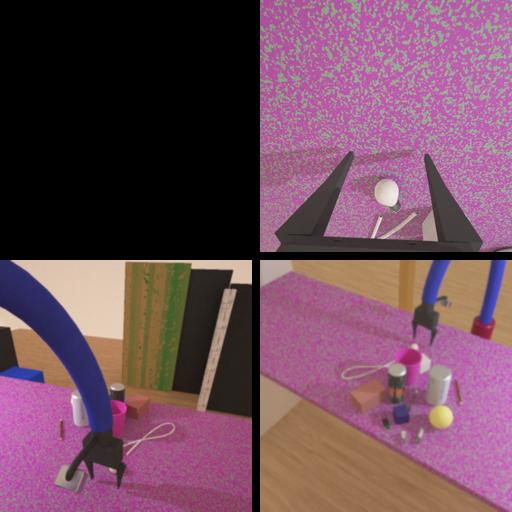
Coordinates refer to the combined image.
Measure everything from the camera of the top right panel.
Is the point at [297, 66] nearer the camera than the point at [477, 228] is? yes
What is the direct line distance between the bulb at [387, 194] and the point at [477, 228]? Round it. I get 16 centimeters.
distance from camera to the bulb at [387, 194]? Round it. Estimated at 16 centimeters.
How much distance separates the camera from the point at [420, 34]? Round it. 11 centimeters or so.
How far back from the lens is the point at [292, 24]? Round it. 12 centimeters, roughly.
distance from camera to the point at [457, 200]? Round it. The camera is 18 centimeters from the point at [457, 200].
Which one is more distant from the lens: the point at [409, 193] or the point at [489, 115]? The point at [409, 193] is further away.
